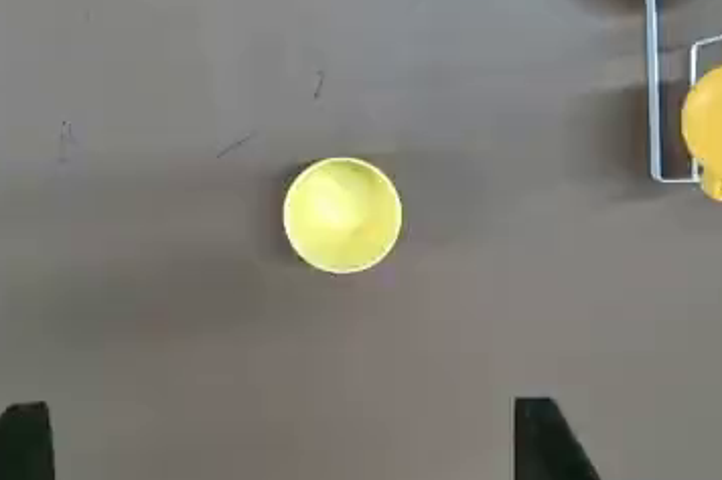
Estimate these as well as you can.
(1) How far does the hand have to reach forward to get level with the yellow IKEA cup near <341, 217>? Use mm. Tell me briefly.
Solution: Still 403 millimetres.
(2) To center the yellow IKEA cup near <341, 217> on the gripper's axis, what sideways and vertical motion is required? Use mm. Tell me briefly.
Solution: You'd move 13 millimetres right and 56 millimetres down.
